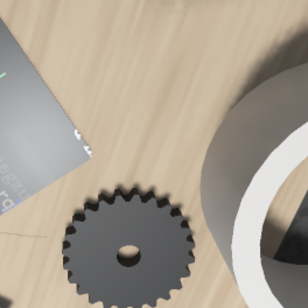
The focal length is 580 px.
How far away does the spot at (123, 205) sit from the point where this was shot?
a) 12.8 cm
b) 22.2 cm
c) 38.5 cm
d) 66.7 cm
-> b) 22.2 cm
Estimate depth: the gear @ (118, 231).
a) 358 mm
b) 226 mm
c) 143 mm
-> b) 226 mm
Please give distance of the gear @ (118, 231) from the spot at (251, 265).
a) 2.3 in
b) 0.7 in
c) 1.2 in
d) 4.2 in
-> a) 2.3 in
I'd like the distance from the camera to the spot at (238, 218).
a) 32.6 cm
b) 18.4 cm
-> b) 18.4 cm
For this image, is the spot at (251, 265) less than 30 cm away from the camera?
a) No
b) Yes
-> b) Yes
